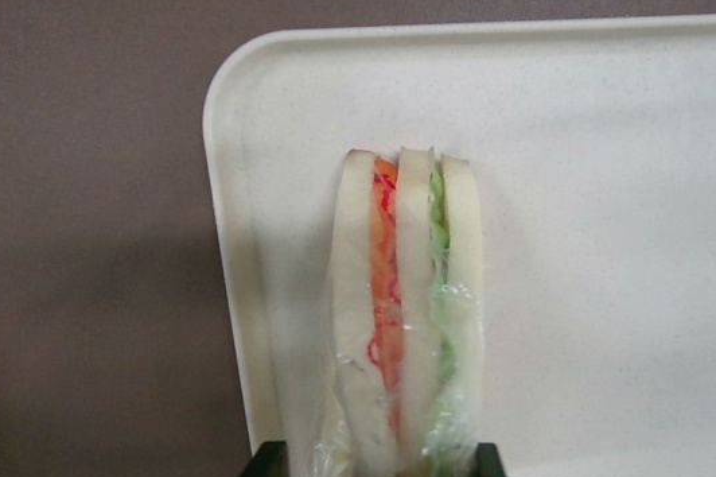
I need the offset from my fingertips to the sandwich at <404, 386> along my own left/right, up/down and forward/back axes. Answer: 0.008 m to the right, 0.032 m up, 0.017 m back
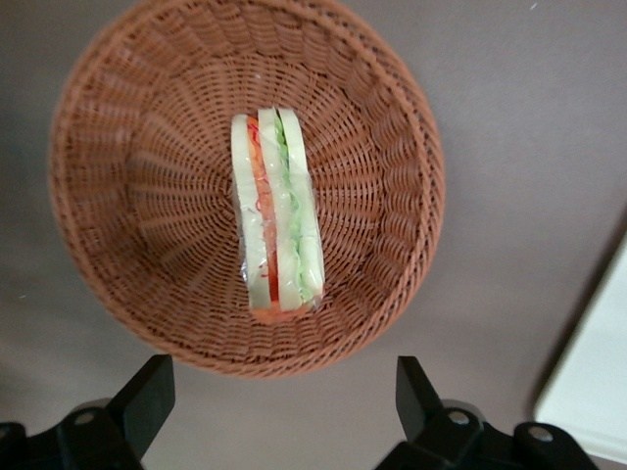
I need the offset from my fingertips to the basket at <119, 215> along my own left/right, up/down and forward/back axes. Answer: 0.154 m to the left, 0.046 m up, 0.168 m forward
